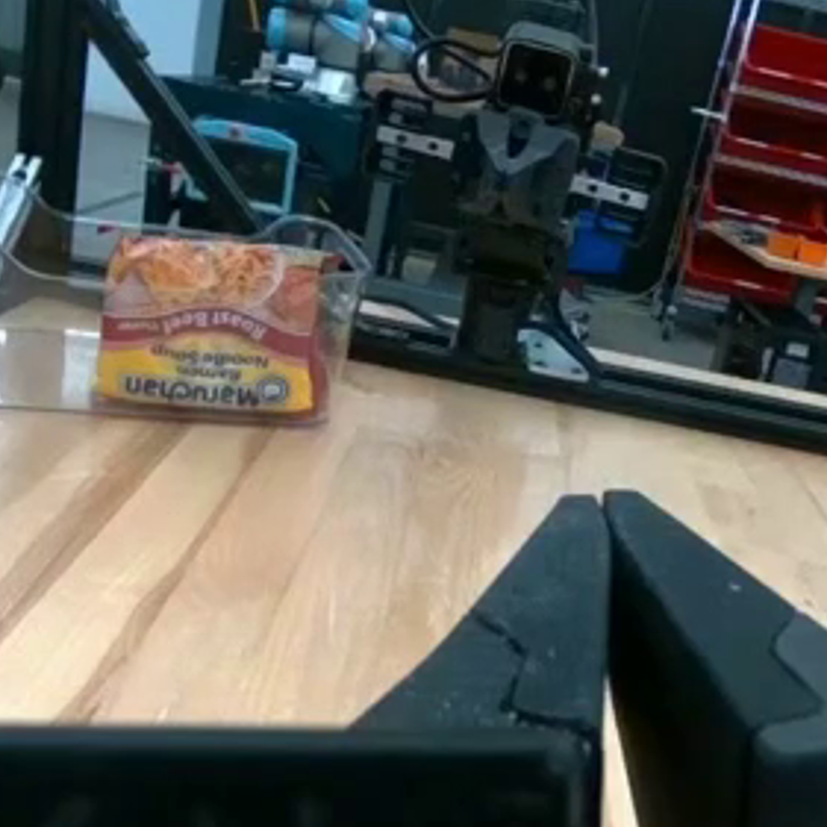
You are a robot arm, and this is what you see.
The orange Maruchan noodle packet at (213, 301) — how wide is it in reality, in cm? Probably around 12.0 cm.
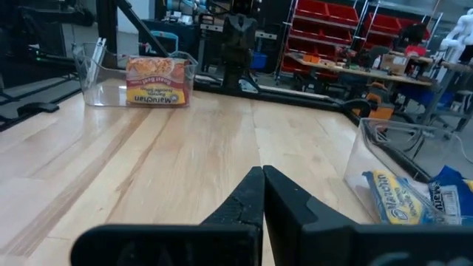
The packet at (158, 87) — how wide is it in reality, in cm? Probably around 12.9 cm.
